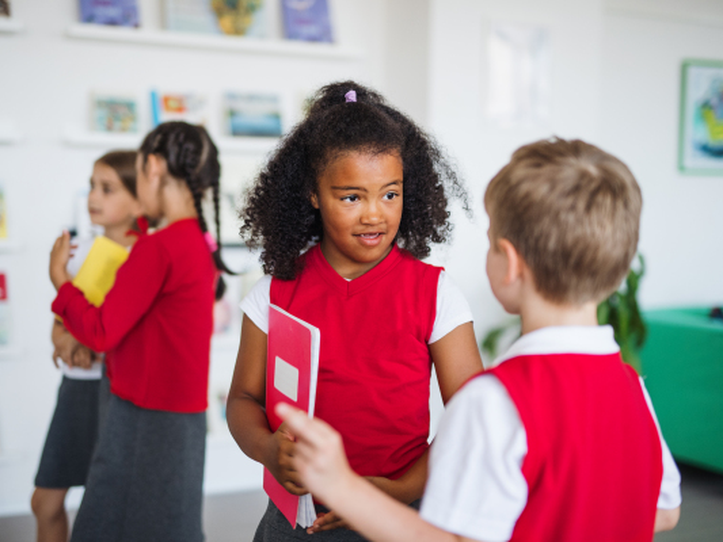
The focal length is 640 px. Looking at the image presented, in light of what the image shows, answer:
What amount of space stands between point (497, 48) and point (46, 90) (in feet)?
6.48

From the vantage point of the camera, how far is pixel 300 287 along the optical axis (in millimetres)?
1105

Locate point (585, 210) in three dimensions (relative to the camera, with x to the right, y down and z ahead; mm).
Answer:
(251, -68, 721)

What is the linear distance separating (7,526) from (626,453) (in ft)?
8.51

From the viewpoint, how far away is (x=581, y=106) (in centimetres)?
309

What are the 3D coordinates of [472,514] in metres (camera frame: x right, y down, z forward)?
(0.12, 0.26, 0.68)

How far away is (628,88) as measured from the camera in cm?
370

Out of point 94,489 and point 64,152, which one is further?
point 64,152

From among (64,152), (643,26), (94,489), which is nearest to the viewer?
(94,489)

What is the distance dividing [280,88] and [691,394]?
238 centimetres

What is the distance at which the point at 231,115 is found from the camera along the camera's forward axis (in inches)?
114

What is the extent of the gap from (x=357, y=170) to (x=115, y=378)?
0.91 meters

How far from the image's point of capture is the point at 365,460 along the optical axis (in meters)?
1.01

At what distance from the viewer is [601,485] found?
71cm

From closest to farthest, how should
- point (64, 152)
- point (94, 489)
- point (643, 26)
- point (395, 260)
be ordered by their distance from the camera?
point (395, 260), point (94, 489), point (64, 152), point (643, 26)

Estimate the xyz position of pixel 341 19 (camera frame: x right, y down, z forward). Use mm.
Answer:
(-100, -1225, 3102)

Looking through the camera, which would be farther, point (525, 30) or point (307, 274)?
point (525, 30)

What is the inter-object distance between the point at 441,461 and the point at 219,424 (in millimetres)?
2379

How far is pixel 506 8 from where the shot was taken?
2.92 m

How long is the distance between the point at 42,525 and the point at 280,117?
1941 millimetres

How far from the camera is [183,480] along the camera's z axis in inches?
60.6

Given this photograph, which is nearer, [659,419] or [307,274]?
[307,274]

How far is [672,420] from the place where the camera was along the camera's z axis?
304cm
